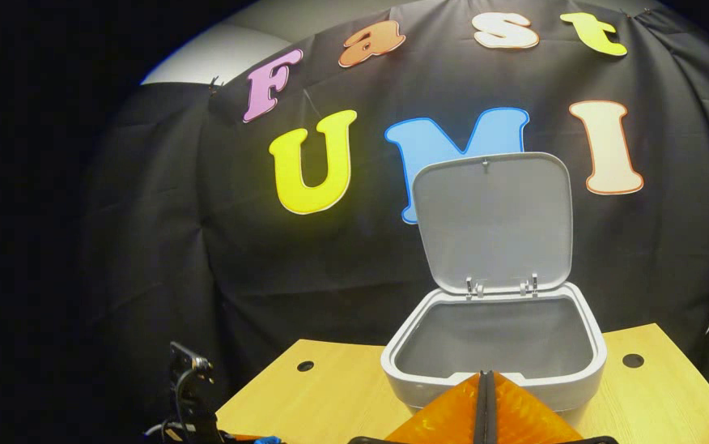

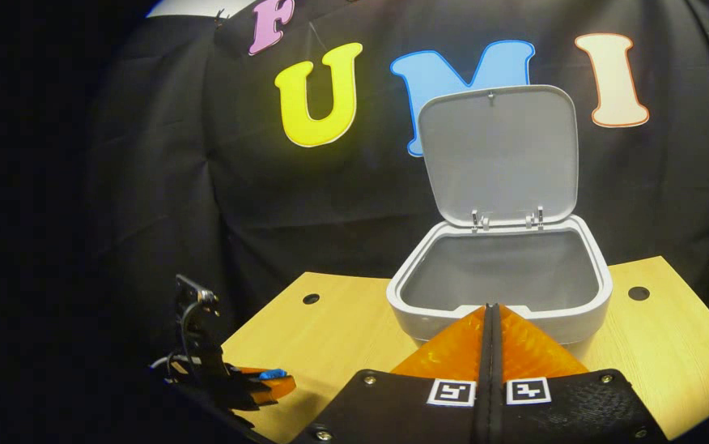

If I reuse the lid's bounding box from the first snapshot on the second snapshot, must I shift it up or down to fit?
up
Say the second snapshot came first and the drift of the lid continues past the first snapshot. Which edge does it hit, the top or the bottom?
the bottom
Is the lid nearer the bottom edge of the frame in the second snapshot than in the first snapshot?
no
